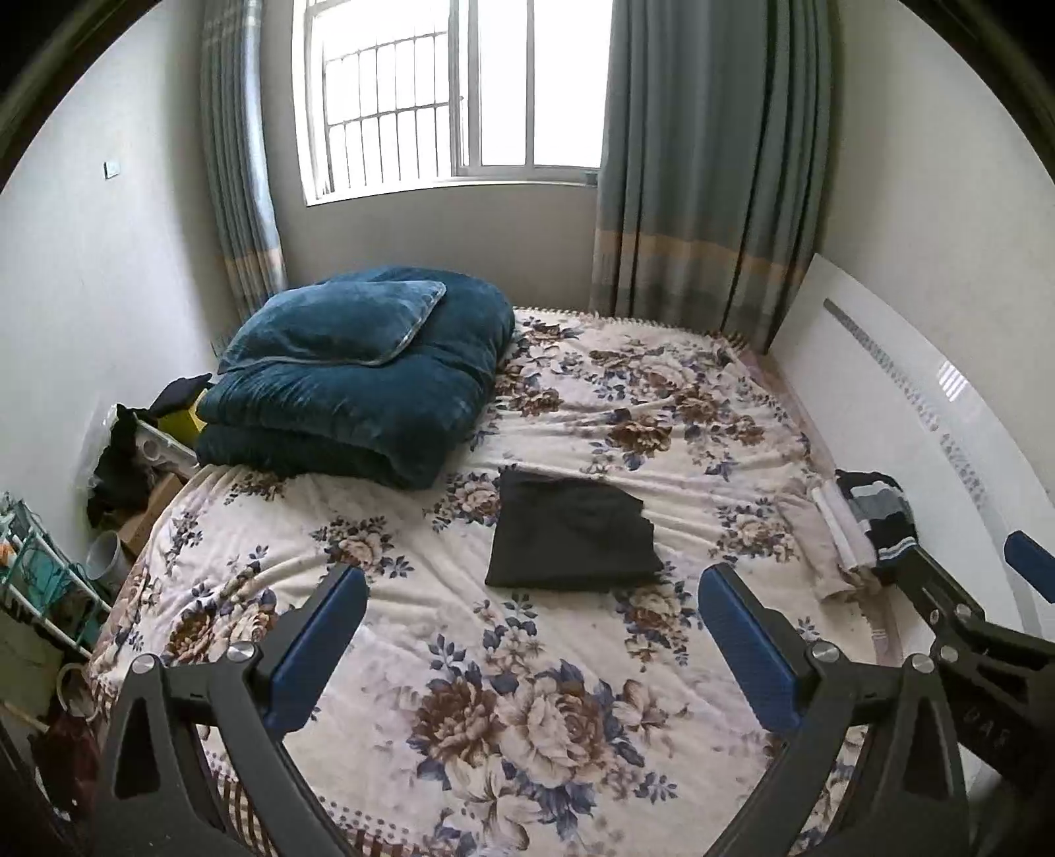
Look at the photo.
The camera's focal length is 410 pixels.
In photo terms, if a rope tied to the teal cushion at pixel (342, 320) is pulled leftwards, does the teal cushion at pixel (342, 320) move away from the centre or toward the centre?
[A] away from the centre
[B] toward the centre
[A]
Which side, right or left, should the arm veer to deliberately nudge the teal cushion at pixel (342, 320)?
[A] right
[B] left
[B]
